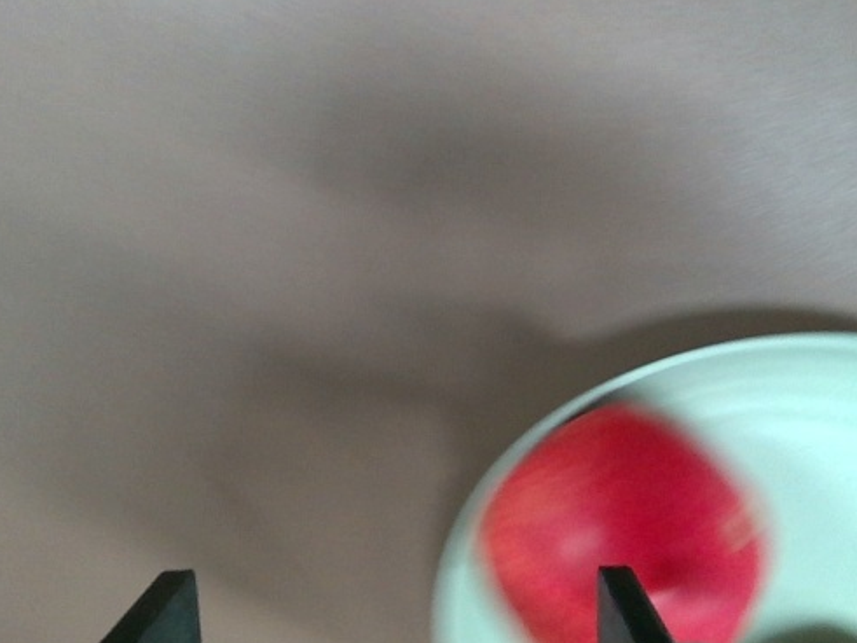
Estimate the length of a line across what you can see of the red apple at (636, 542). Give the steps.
True size ≈ 8.0 cm
Opposite edges: (537, 642), (715, 464)
Size in pixels = √((715 − 537)² + (642 − 464)²) = 252 px
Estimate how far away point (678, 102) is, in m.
0.200
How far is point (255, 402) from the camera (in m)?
0.269
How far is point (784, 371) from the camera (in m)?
0.200
